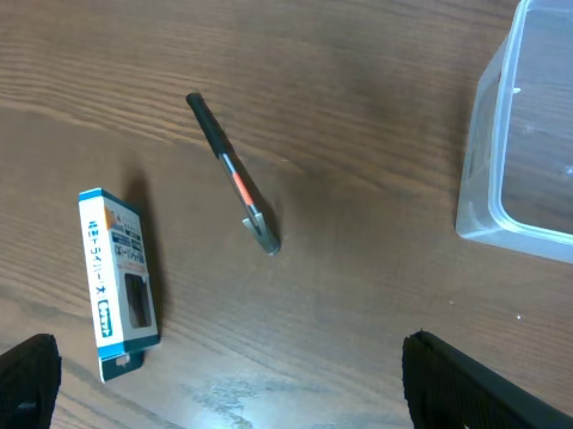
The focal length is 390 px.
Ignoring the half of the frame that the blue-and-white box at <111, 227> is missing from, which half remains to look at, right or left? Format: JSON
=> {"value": "left"}
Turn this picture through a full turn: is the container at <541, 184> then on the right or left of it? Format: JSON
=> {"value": "right"}
